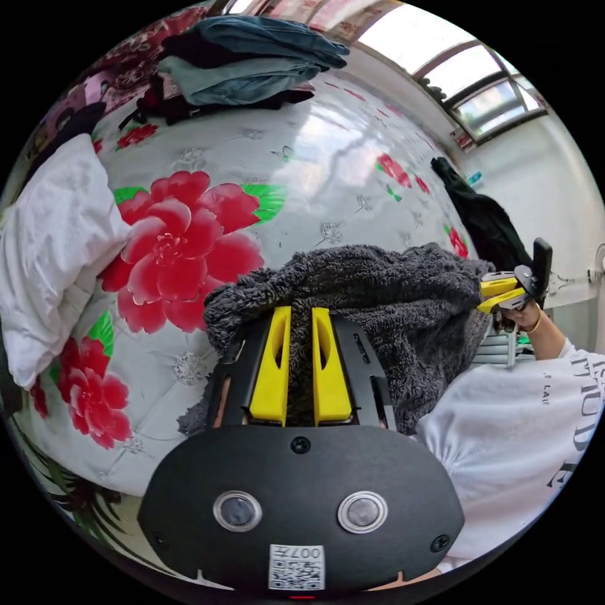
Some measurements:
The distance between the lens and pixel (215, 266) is 16.7 centimeters.
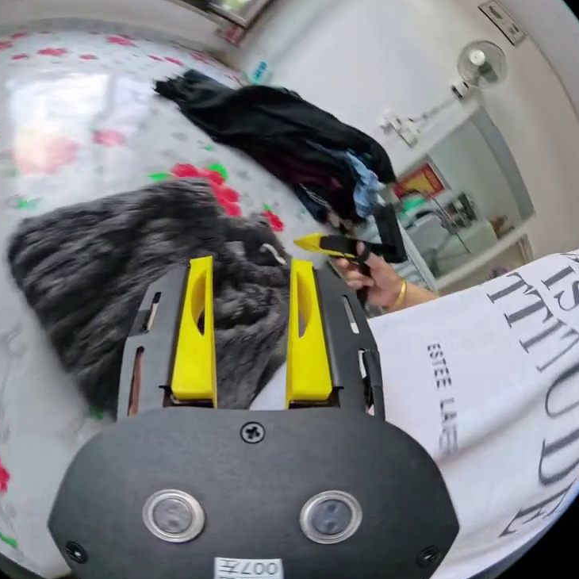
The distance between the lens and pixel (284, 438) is 4.9 centimeters.
